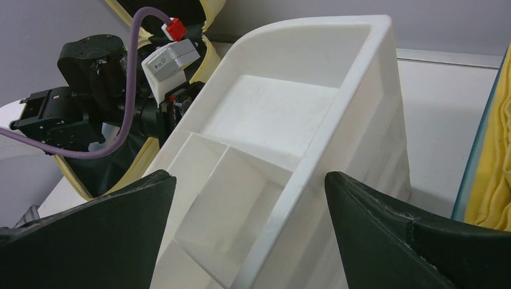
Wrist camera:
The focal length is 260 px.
**Question:** Which way should the camera pan to bring the yellow cloth at [489, 212] to the middle of the frame: right or left?
**Answer:** right

**Question:** Turning the picture 90 degrees clockwise into portrait, which half would hold the yellow cloth at [489, 212], the bottom or top?
**Answer:** bottom

